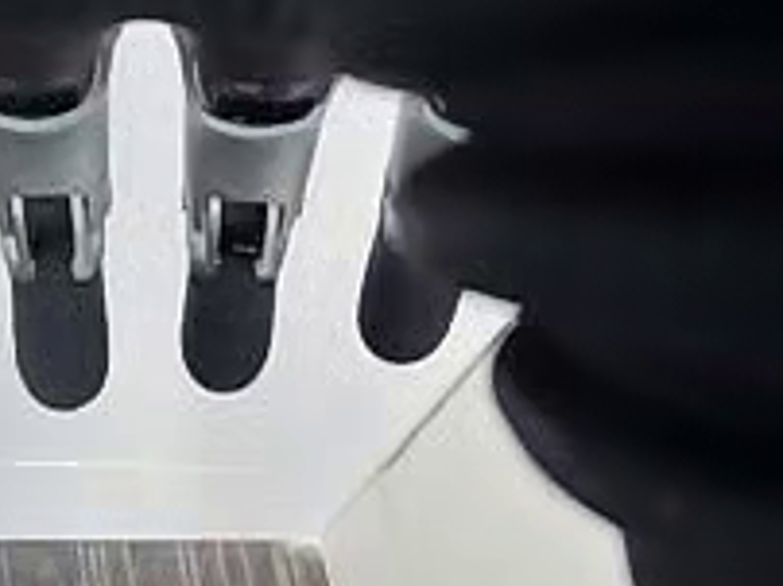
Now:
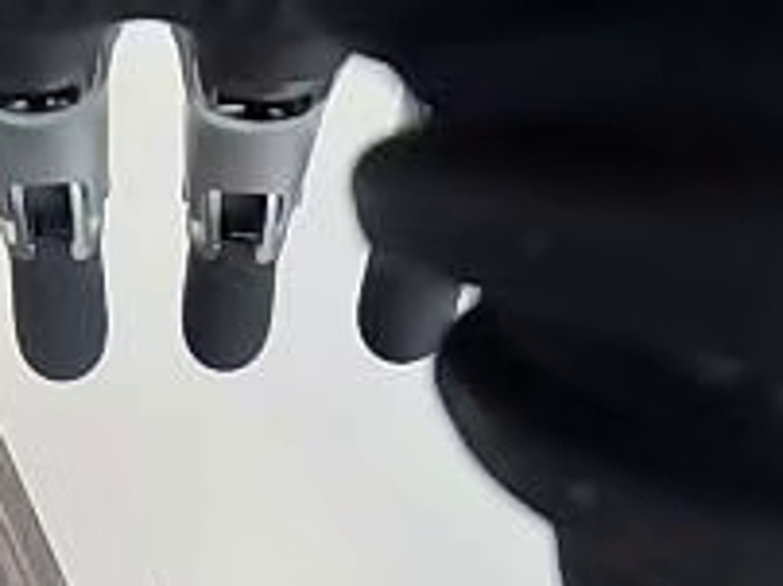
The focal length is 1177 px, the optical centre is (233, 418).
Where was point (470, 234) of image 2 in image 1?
on the gripper
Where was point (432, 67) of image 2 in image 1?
on the gripper
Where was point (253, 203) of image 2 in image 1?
on the gripper
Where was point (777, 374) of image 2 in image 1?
on the gripper
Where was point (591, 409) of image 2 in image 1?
on the gripper
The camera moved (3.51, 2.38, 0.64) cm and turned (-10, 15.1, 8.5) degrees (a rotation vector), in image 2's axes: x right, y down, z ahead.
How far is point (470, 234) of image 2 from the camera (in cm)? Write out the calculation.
Match in image 1: it moves with the camera, so can't triangulate
Depth ≈ 7.0 cm
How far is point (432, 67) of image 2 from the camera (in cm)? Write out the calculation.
Match in image 1: it moves with the camera, so can't triangulate
Depth ≈ 6.8 cm
